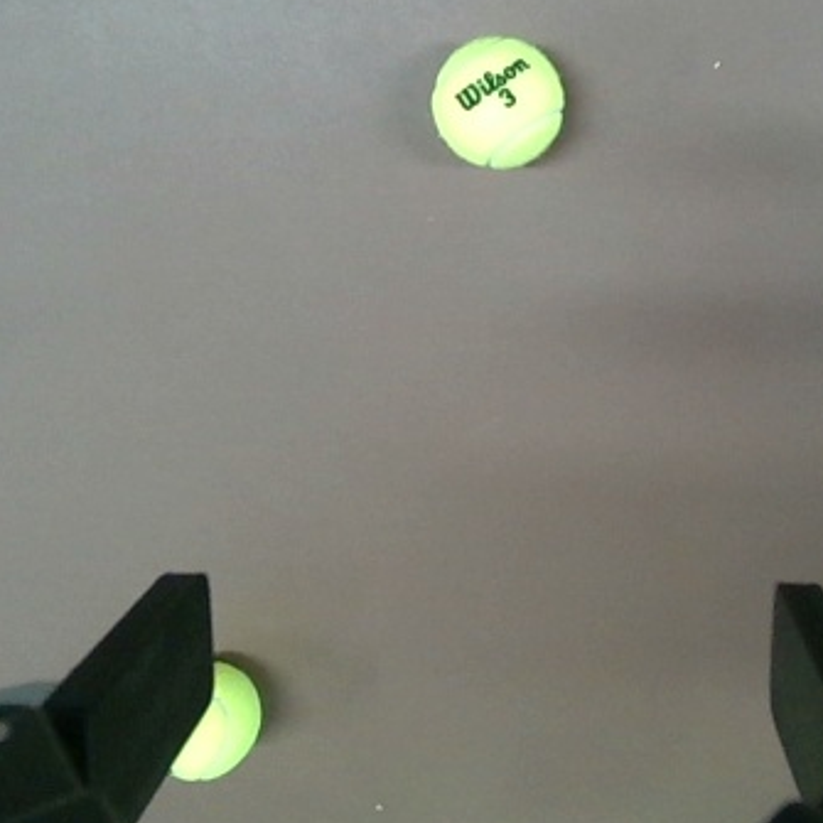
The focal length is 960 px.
<question>Quick check: width of the tennis ball at (499,99)?
(A) 6.7 centimetres (B) 4.3 centimetres (C) 2.8 centimetres (D) 10.3 centimetres</question>
<answer>(A) 6.7 centimetres</answer>
